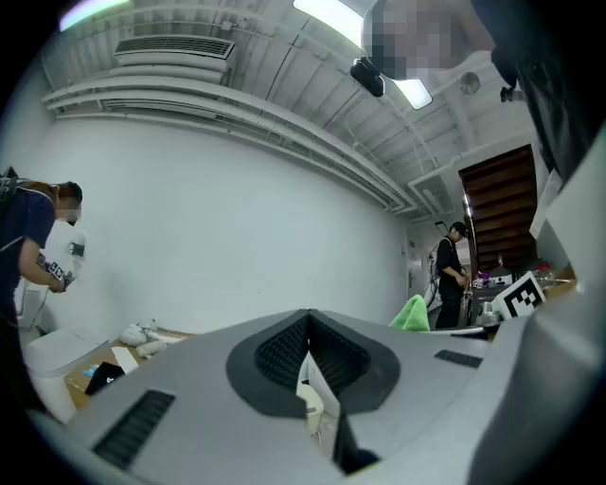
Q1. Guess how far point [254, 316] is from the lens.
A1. about 1.11 m

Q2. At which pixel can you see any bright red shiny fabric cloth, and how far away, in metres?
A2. I don't see any bright red shiny fabric cloth in this image.

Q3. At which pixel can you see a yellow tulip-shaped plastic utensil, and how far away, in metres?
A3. There isn't a yellow tulip-shaped plastic utensil in this view.

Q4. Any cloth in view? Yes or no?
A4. yes

